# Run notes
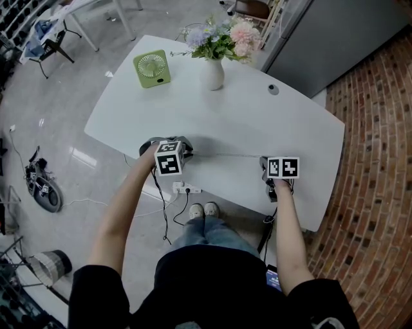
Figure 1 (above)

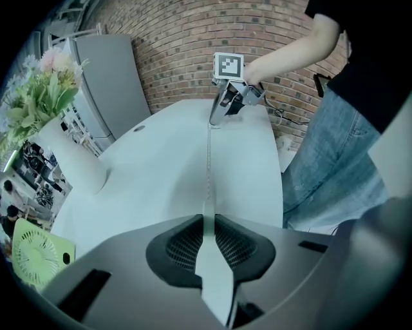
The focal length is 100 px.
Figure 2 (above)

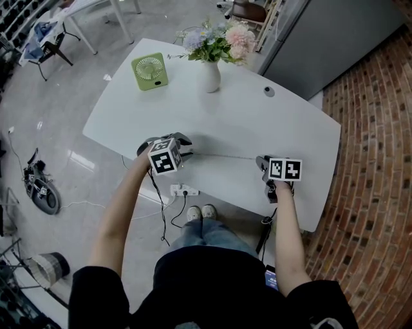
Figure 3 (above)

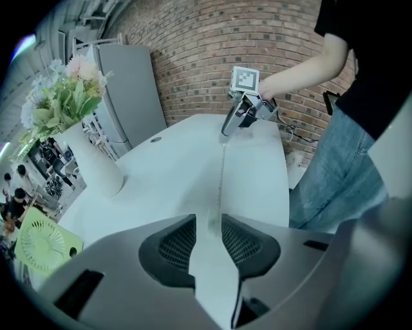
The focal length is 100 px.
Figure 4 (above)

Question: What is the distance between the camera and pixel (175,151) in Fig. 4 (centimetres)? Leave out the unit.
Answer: 33.7

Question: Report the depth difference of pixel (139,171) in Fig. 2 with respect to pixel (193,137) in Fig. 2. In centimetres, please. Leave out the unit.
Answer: -7.3

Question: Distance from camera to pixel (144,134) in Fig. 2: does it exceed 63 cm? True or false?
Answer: False

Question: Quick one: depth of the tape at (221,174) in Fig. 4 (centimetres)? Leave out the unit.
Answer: 23.8

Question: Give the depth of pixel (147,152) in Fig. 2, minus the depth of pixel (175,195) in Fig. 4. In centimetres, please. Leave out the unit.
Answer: 5.2

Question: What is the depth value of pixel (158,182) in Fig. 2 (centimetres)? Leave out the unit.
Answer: 18.5

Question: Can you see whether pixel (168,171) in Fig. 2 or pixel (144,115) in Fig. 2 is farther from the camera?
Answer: pixel (144,115) in Fig. 2

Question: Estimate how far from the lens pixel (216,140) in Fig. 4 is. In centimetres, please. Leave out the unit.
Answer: 36.6

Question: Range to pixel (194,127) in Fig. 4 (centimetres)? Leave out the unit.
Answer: 50.5

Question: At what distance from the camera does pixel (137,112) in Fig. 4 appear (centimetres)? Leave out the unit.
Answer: 69.4

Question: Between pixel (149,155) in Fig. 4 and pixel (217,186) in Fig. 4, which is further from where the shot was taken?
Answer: pixel (149,155) in Fig. 4

